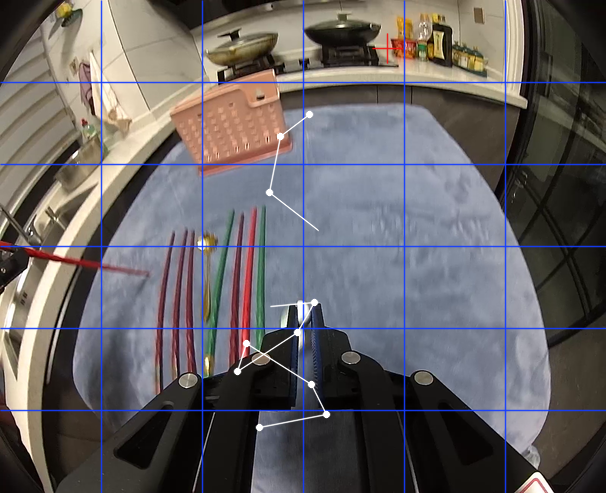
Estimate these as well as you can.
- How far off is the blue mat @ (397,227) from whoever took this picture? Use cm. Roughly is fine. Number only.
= 26
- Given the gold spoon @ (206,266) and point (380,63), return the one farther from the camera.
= point (380,63)
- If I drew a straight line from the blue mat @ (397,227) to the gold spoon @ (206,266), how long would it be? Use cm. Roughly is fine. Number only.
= 24
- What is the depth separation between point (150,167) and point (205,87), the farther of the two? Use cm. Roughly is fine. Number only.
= 33
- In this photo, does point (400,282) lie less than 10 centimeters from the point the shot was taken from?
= no
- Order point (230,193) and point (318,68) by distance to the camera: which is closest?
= point (230,193)
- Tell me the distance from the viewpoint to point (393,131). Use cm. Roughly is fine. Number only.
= 39
